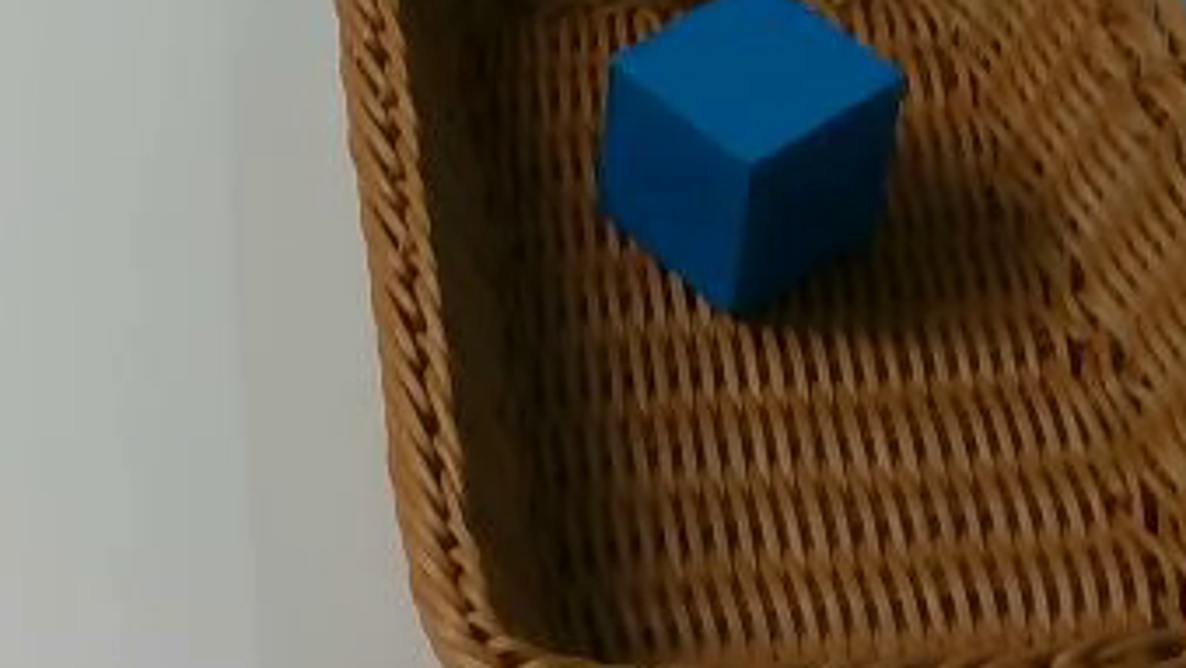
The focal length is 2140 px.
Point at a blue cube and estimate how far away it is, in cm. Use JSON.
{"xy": [750, 117], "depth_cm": 49.0}
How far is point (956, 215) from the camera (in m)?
0.548
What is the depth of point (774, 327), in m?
0.521
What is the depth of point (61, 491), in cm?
50.0
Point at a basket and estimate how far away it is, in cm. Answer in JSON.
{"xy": [1061, 473], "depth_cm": 49.1}
